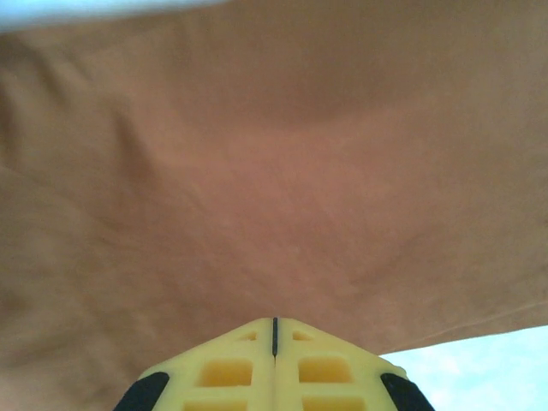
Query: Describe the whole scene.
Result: Brown, slightly wrinkled fabric fills most of the view, with a pale, bluish-white surface showing at the top left and bottom right. A yellow gripper with black parts reaches in from the bottom edge, its two fingers meeting in the middle.
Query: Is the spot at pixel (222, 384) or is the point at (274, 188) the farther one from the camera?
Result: the point at (274, 188)
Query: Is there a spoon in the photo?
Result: No, there isn't.
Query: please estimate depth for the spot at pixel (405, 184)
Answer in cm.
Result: 16.0 cm
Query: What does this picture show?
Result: A yellow gripper with black parts is in front of a large piece of brown cloth lying on a pale surface.
